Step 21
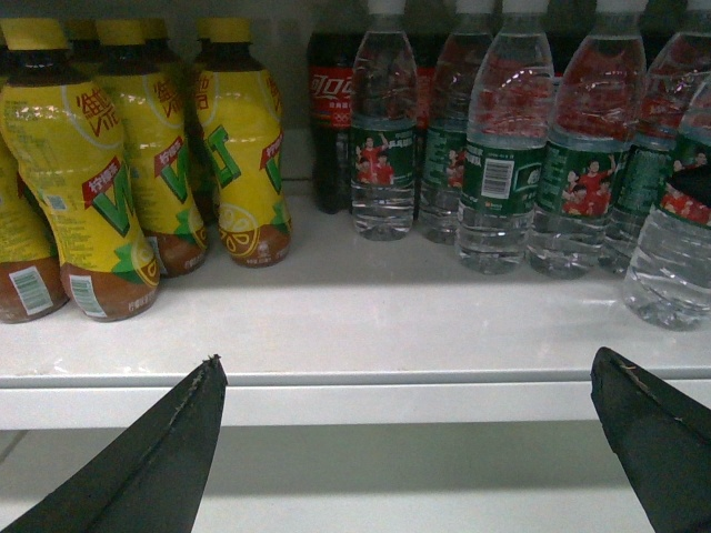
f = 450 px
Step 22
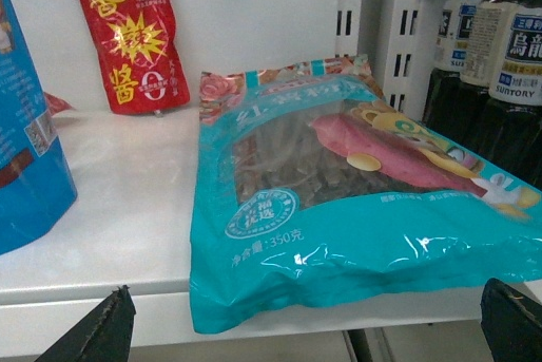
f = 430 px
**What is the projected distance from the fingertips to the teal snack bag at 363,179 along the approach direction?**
137 millimeters forward.

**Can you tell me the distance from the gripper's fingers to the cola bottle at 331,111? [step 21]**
It's 408 millimeters.

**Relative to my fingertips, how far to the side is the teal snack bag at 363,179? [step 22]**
Roughly 45 millimeters right.

